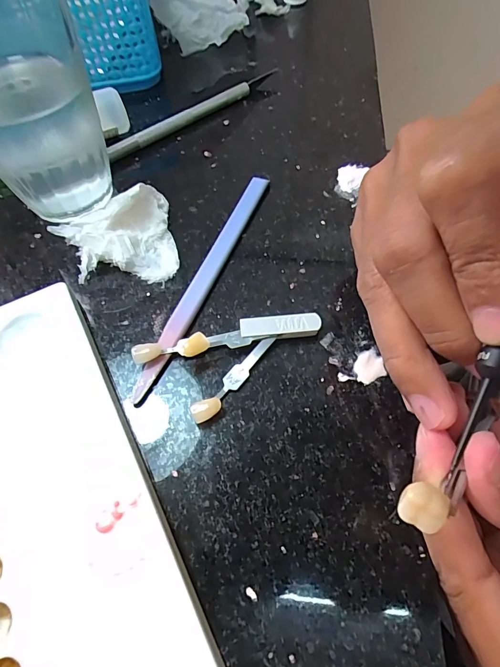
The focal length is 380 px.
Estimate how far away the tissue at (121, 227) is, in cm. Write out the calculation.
Opposite edges: (48, 231), (170, 232)
Actual size ≈ 5.8 cm
Size in pixels = √((170 − 48)² + (232 − 231)²) = 122 px
Distance = focal length × actual size ÷ size in pixels = 380 × 5.8 ÷ 122 = 18.1 cm
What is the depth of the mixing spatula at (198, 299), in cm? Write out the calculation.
Opposite edges: (263, 178), (133, 404)
Actual size ≈ 12.2 cm
Size in pixels = √((263 − 133)² + (404 − 178)²) = 261 px
Distance = focal length × actual size ÷ size in pixels = 380 × 12.2 ÷ 261 = 17.8 cm
